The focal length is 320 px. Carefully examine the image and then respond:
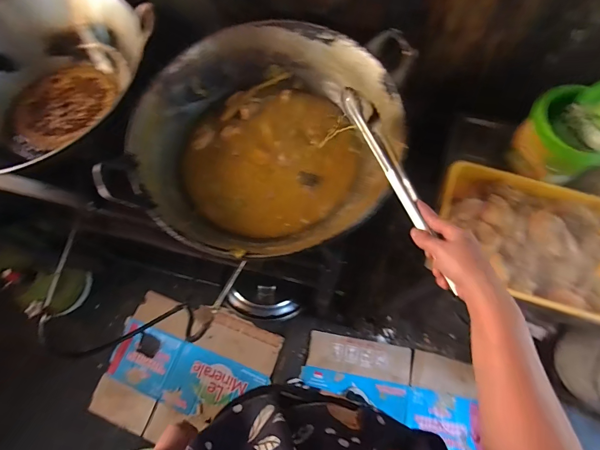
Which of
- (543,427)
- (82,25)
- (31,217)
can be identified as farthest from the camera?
(31,217)

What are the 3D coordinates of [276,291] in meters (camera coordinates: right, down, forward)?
(-0.089, 0.255, 1.242)

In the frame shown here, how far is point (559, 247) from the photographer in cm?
60.0

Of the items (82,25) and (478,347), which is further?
(82,25)

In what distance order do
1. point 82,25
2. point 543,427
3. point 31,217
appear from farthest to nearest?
point 31,217 → point 82,25 → point 543,427

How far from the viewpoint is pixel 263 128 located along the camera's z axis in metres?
0.757

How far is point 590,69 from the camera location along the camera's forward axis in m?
0.666

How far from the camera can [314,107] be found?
2.660ft

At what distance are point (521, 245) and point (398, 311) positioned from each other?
686 millimetres

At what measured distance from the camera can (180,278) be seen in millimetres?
1510

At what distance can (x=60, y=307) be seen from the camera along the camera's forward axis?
53.14 inches

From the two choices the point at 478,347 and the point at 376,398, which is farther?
the point at 376,398

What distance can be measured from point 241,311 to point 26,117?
35.09 inches

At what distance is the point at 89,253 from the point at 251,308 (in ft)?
2.394

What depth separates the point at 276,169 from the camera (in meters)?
0.718

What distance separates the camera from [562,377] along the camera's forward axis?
1131 millimetres

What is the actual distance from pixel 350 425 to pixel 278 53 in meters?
0.763

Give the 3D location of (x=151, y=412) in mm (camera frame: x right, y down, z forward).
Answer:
(-588, 745, 1284)

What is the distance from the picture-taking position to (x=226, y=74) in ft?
2.542

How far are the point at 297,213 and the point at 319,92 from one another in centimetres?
33.7

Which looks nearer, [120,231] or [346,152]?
[346,152]

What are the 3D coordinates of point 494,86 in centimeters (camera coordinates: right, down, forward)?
(44.4, -31.5, 73.8)

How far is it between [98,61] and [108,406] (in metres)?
1.265
